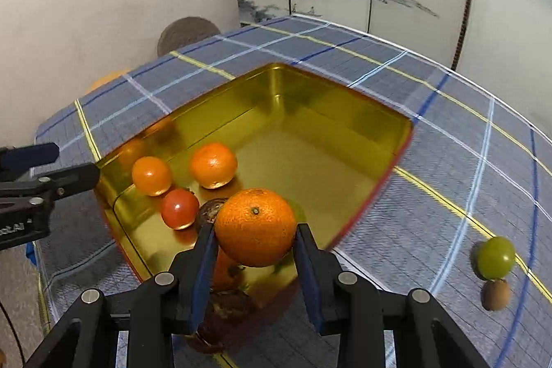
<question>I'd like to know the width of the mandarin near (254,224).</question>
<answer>About 3.6 cm.</answer>
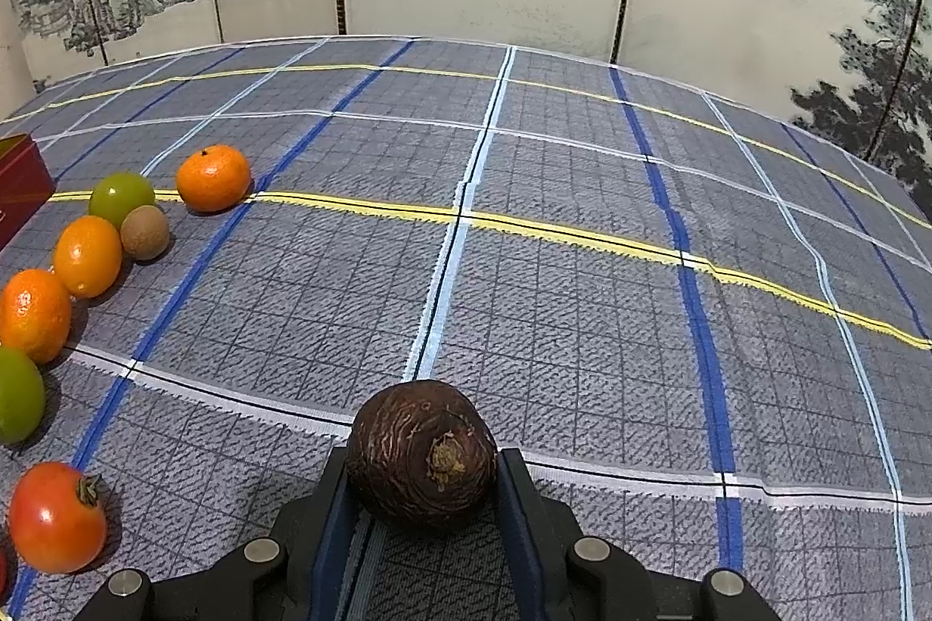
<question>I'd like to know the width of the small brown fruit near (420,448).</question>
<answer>About 3.6 cm.</answer>
